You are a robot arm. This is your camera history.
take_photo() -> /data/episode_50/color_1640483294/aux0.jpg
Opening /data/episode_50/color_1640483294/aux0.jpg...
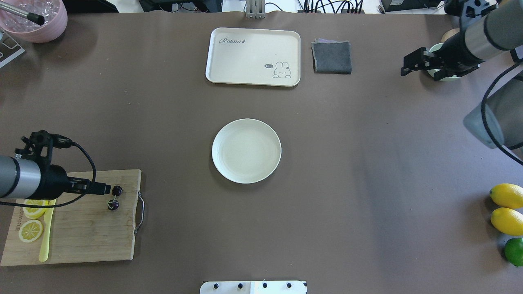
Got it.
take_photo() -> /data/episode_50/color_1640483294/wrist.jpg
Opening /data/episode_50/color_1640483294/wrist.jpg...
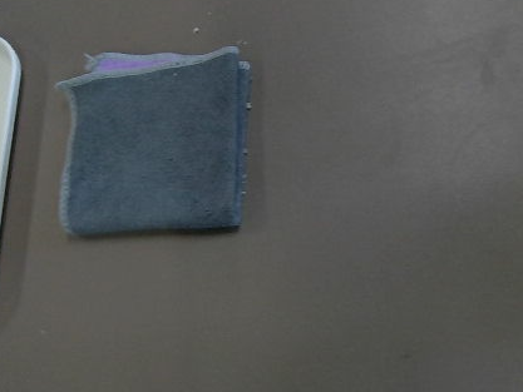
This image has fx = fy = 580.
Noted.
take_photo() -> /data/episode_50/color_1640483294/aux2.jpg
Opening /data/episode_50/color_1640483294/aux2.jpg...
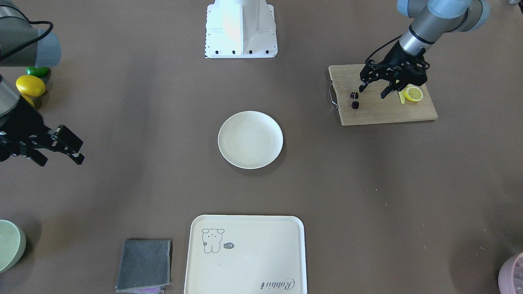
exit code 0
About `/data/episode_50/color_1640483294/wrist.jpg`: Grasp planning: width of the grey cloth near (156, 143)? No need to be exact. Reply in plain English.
I'd put it at 5 inches.
